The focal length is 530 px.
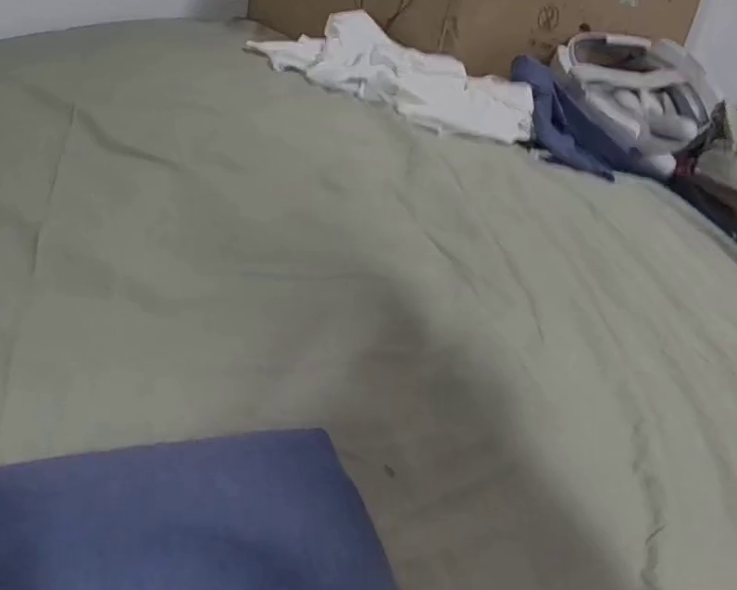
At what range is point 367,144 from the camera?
0.427m

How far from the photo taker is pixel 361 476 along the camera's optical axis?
171 millimetres

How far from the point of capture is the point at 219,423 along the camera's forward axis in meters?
0.174

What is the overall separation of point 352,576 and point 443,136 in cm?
43.3

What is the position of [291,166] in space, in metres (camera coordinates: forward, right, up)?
(0.361, -0.051, 0.091)

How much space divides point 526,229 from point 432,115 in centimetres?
18.5

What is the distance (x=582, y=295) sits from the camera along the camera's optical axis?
31.2 centimetres

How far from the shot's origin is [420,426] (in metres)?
0.196

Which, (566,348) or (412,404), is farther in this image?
(566,348)

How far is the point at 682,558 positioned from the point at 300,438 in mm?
163

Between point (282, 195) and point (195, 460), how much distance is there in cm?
20.5

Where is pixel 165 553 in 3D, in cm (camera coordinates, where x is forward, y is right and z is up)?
(12.4, -5.6, -6.9)

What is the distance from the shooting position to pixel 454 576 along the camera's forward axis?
148 millimetres

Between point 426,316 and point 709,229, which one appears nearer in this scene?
point 426,316

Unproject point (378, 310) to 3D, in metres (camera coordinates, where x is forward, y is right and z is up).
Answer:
(0.248, 0.005, -0.007)

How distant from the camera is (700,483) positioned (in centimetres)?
20.9

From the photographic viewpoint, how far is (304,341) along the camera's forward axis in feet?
0.719

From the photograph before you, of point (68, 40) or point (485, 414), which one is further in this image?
point (68, 40)

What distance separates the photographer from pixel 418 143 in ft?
1.496

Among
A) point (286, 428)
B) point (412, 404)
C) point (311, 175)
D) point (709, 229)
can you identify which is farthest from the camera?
point (709, 229)

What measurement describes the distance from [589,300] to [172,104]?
37.4cm

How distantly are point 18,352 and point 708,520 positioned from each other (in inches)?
12.06

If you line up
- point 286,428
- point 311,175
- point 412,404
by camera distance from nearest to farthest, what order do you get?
point 286,428, point 412,404, point 311,175
